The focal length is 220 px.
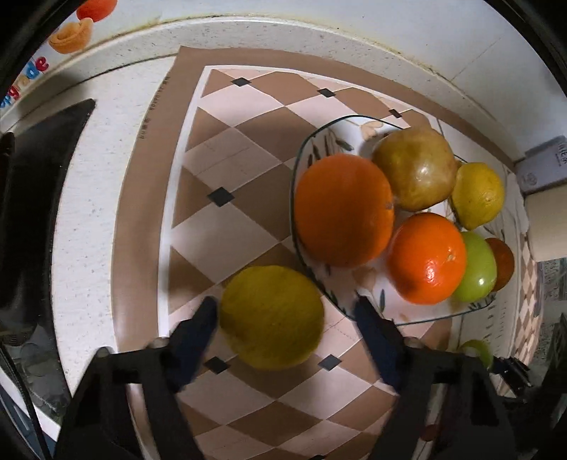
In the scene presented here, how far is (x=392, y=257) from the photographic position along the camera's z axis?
12.6cm

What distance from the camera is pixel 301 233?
0.11m

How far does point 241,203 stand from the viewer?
5.84 inches

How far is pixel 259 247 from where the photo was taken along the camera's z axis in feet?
0.48

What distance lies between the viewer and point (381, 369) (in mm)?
70

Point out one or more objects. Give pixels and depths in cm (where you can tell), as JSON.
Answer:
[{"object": "chequered mat", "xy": [227, 159], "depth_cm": 15.1}, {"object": "lemon", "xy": [476, 194]}, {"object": "white counter", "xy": [89, 212]}, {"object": "glass plate", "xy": [319, 137]}, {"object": "mandarin", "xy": [427, 258], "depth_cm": 10.8}, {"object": "brownish pomegranate", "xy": [414, 167], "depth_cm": 10.9}]

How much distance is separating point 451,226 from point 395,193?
0.05 metres

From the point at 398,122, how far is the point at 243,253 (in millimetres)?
210

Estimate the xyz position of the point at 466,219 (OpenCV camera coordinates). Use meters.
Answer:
(0.175, -0.020, 0.155)

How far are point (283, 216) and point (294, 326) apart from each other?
0.269ft

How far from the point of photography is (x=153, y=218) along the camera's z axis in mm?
136

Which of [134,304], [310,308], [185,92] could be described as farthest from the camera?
[185,92]

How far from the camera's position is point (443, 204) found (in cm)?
17.4

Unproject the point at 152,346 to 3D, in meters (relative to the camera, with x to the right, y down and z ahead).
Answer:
(-0.051, 0.041, 0.066)

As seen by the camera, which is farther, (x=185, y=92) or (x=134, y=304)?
(x=185, y=92)

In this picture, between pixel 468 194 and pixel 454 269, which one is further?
pixel 468 194

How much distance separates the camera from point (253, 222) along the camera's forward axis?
0.15 meters
